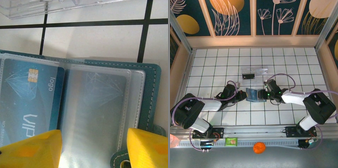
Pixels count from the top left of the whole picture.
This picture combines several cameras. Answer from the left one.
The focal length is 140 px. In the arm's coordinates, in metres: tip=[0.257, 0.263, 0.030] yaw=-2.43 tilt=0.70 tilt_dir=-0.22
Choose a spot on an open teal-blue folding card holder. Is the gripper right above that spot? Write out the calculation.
Open teal-blue folding card holder: pixel (150, 91)
Spot straight below the gripper: (101, 132)
Error right in the picture ≈ 0.035 m
Error up in the picture ≈ 0.029 m
Picture right, in the arm's axes = (cos(yaw), sin(yaw)) = (cos(-2.43), sin(-2.43)) = (-0.757, -0.653)
Picture up, in the arm's axes = (-sin(yaw), cos(yaw)) = (0.653, -0.757)
Move = error right × picture right + error up × picture up = 0.035 × (-0.757, -0.653) + 0.029 × (0.653, -0.757) = (-0.008, -0.045) m
Target = tip + move = (0.257, 0.263) + (-0.008, -0.045) = (0.249, 0.218) m
Distance to move = √((-0.008)² + (-0.045)²) = 0.046 m
Lined up (within 0.02 m)? 0.046 ≥ 0.02, so no
